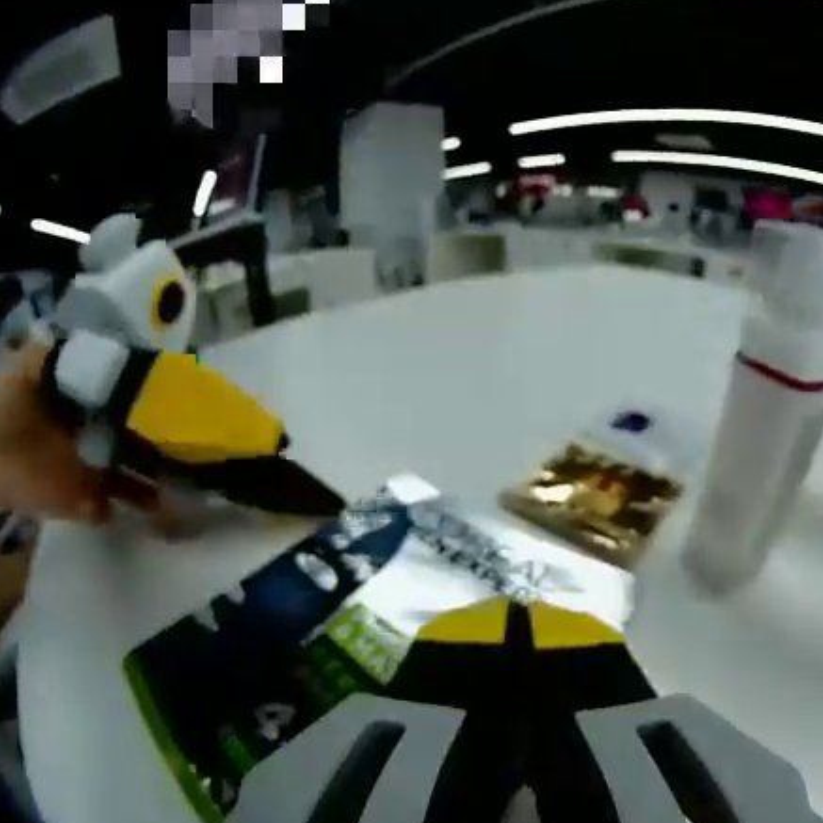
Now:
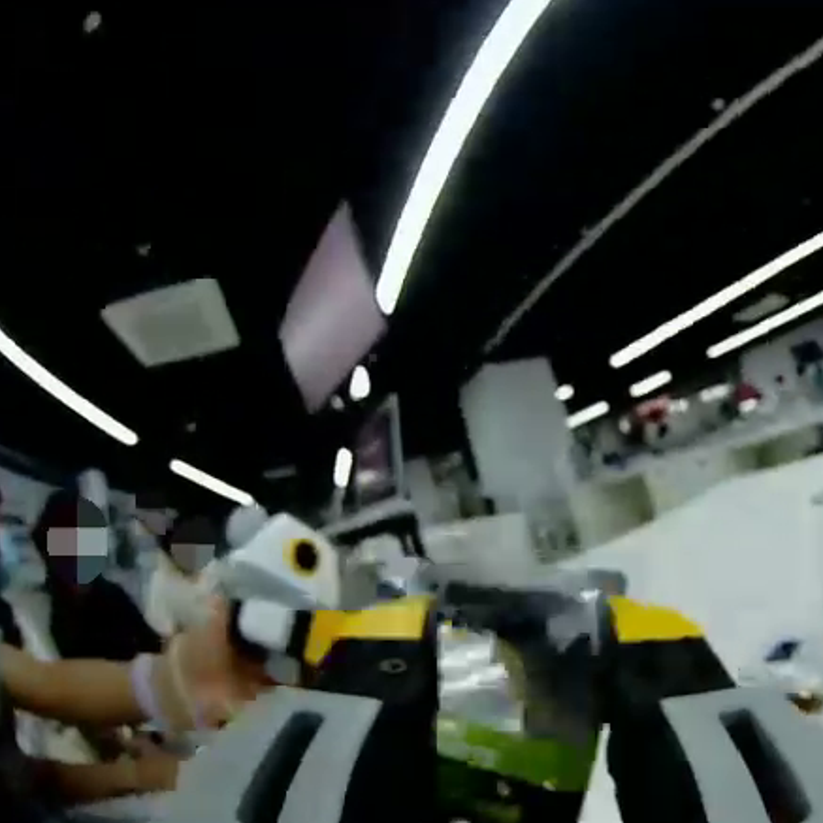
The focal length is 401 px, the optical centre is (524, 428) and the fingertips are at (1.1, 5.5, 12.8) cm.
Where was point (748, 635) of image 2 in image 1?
[594, 402]
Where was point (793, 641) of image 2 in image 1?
[648, 417]
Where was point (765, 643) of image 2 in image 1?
[612, 408]
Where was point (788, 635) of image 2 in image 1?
[642, 409]
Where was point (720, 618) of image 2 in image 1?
[563, 379]
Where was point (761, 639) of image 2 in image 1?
[608, 405]
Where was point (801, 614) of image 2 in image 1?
[664, 395]
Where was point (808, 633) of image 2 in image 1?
[670, 414]
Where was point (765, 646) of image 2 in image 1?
[611, 412]
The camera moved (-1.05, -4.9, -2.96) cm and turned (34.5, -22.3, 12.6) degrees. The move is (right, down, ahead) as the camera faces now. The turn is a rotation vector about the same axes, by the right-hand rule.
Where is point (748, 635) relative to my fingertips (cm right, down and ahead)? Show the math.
Same point in image 1: (594, 402)
Lens distortion: too large to triangulate
Depth ≈ 23.8 cm
Right of the camera ≈ 16.9 cm
Down from the camera ≈ 15.7 cm
From the fingertips = (right, down, depth) − fingertips = (16.9, 15.7, 23.8) − (1.1, 5.5, 12.8) = (15.8, 10.2, 11.0) cm
Between the fingers? no
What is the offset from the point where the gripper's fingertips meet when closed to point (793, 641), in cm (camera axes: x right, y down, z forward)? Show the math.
Same point in image 1: (648, 417)
Lens distortion: too large to triangulate
Depth ≈ 19.9 cm
Right of the camera ≈ 18.4 cm
Down from the camera ≈ 14.6 cm
From the fingertips = (right, down, depth) − fingertips = (18.4, 14.6, 19.9) − (1.1, 5.5, 12.8) = (17.3, 9.1, 7.1) cm
Between the fingers? no
